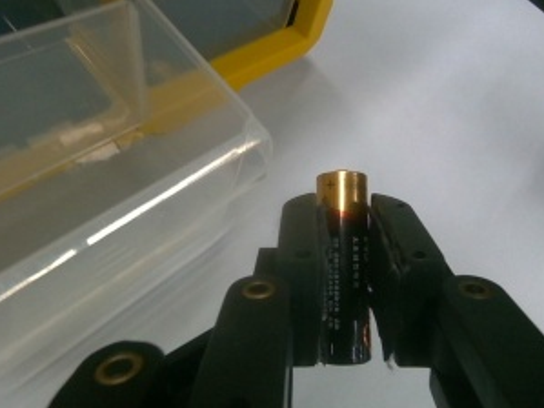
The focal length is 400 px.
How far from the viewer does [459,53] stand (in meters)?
0.335

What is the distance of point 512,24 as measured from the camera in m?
0.371

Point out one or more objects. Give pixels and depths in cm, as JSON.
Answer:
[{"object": "battery", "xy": [344, 259], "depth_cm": 9.1}]

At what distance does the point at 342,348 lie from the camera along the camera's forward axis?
0.277ft

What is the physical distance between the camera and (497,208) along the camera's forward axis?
26.9cm

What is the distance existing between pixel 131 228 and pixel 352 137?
19.2cm

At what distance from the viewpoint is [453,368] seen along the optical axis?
6.4 centimetres

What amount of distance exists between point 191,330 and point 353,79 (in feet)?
0.689

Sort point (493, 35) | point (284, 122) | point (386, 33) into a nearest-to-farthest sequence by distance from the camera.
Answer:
point (284, 122) < point (386, 33) < point (493, 35)

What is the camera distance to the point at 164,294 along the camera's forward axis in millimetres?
201

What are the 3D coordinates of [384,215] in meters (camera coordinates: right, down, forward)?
(0.026, 0.003, 0.089)

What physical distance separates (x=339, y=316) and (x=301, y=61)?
24.2 cm

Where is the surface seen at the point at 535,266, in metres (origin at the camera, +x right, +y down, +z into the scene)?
(0.181, 0.043, 0.254)

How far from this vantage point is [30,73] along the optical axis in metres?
0.142

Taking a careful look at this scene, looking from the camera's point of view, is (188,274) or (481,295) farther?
(188,274)

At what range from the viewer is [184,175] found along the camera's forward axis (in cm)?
11.5

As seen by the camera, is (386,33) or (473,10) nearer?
(386,33)

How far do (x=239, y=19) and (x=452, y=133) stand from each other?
6.96 inches
